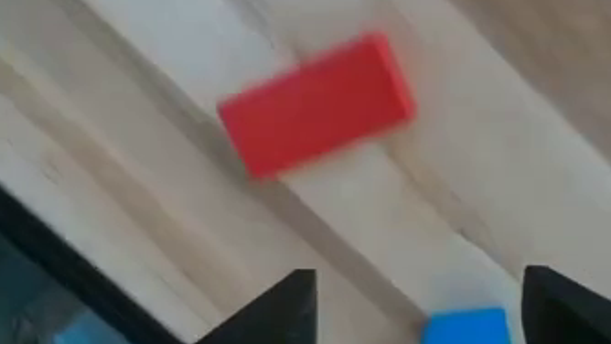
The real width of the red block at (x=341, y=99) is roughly 29 millimetres.
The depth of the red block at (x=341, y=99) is 194 millimetres.
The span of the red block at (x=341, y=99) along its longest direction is 63 millimetres.
